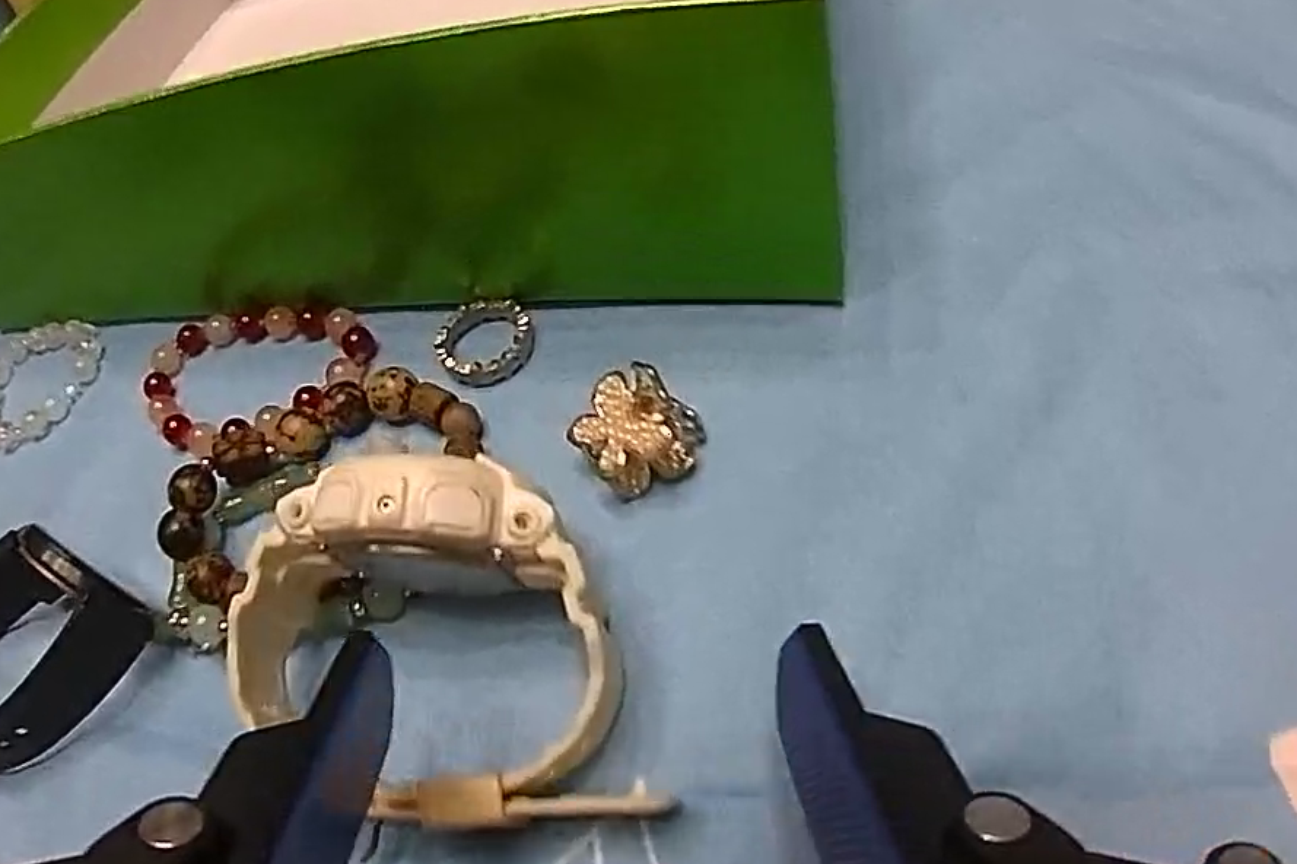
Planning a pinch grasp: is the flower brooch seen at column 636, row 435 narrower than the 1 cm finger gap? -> nope
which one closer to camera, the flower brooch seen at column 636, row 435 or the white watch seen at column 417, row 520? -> the white watch
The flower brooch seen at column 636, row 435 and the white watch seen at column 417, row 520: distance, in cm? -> approximately 4.8 cm
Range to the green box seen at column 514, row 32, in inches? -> approximately 5.6 in
